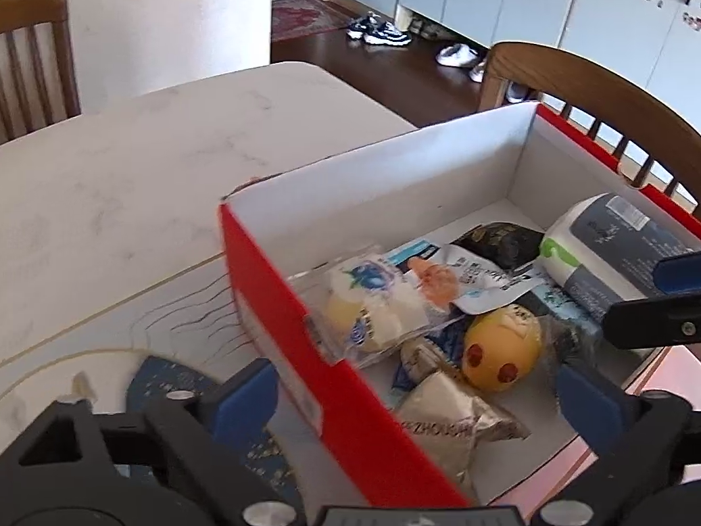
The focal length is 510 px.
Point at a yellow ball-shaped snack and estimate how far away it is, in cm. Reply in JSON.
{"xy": [504, 342], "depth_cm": 28.7}
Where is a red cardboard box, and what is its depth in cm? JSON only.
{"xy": [523, 165], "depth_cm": 44.8}
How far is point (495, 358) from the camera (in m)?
0.28
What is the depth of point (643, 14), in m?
1.60
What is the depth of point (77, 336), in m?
0.30
